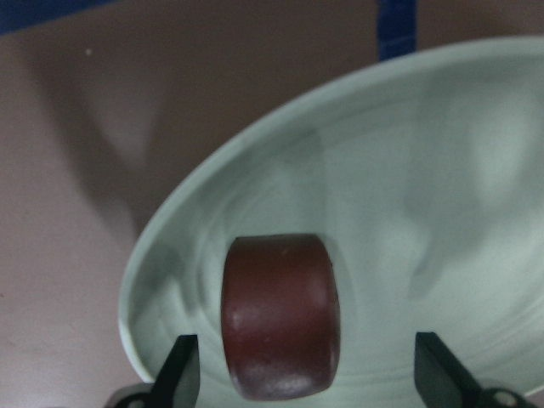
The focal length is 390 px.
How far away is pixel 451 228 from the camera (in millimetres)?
139

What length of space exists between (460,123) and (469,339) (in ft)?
0.409

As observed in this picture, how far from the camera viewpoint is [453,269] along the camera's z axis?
0.155 meters

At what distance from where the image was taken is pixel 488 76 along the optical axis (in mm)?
93

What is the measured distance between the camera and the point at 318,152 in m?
0.112

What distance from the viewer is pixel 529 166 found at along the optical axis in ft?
0.400

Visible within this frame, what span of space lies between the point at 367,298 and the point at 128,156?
108mm

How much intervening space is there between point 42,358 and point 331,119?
0.541ft

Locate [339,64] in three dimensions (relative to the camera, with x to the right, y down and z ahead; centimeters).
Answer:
(1.6, -3.5, 10.0)

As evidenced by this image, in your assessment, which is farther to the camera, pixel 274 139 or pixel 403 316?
pixel 403 316

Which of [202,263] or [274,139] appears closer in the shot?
[274,139]

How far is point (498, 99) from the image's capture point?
10.2 cm

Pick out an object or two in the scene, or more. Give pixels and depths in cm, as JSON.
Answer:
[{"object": "bun", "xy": [280, 327], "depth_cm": 11.3}]

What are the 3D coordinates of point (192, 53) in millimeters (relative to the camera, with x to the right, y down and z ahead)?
(-20, -36, 95)

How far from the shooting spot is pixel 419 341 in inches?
5.08

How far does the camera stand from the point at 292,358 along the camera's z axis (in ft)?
0.381

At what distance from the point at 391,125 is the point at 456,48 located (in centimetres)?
2.9

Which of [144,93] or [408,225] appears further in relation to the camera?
[408,225]
